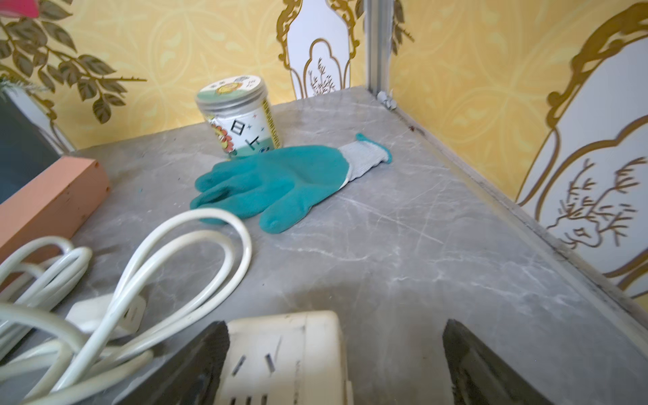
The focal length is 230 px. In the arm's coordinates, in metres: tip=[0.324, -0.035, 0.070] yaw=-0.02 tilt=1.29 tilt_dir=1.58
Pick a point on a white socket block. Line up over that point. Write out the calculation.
White socket block: pixel (284, 353)
Where the gripper would land: (333, 342)
Error right in the image ≈ -0.023 m
Error up in the image ≈ -0.004 m
Image right, in the arm's axes = (cos(yaw), sin(yaw)) = (cos(-0.02), sin(-0.02)) = (1.000, -0.020)
Image up, in the arm's axes = (-sin(yaw), cos(yaw)) = (0.020, 1.000)
Move = error right × image right + error up × image up = -0.023 × (1.000, -0.020) + (-0.004) × (0.020, 1.000) = (-0.023, -0.004) m
Target = tip + move = (0.324, -0.035) + (-0.023, -0.004) = (0.301, -0.039) m
Distance to move = √((-0.023)² + (-0.004)²) = 0.023 m
Already lined up (within 0.02 m)? 0.023 ≥ 0.02, so no
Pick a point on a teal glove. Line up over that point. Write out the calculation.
Teal glove: pixel (280, 183)
Where the gripper would land: (333, 342)
Error right in the image ≈ -0.061 m
Error up in the image ≈ 0.161 m
Image right, in the arm's axes = (cos(yaw), sin(yaw)) = (cos(-0.02), sin(-0.02)) = (1.000, -0.020)
Image up, in the arm's axes = (-sin(yaw), cos(yaw)) = (0.020, 1.000)
Move = error right × image right + error up × image up = -0.061 × (1.000, -0.020) + 0.161 × (0.020, 1.000) = (-0.058, 0.162) m
Target = tip + move = (0.324, -0.035) + (-0.058, 0.162) = (0.266, 0.127) m
Distance to move = √((-0.058)² + 0.162²) = 0.172 m
Already lined up (within 0.02 m)? 0.172 ≥ 0.02, so no
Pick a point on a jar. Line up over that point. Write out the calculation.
Jar: pixel (238, 115)
Where the gripper would land: (333, 342)
Error right in the image ≈ -0.108 m
Error up in the image ≈ 0.222 m
Image right, in the arm's axes = (cos(yaw), sin(yaw)) = (cos(-0.02), sin(-0.02)) = (1.000, -0.020)
Image up, in the arm's axes = (-sin(yaw), cos(yaw)) = (0.020, 1.000)
Move = error right × image right + error up × image up = -0.108 × (1.000, -0.020) + 0.222 × (0.020, 1.000) = (-0.104, 0.224) m
Target = tip + move = (0.324, -0.035) + (-0.104, 0.224) = (0.220, 0.189) m
Distance to move = √((-0.104)² + 0.224²) = 0.247 m
Already lined up (within 0.02 m)? 0.247 ≥ 0.02, so no
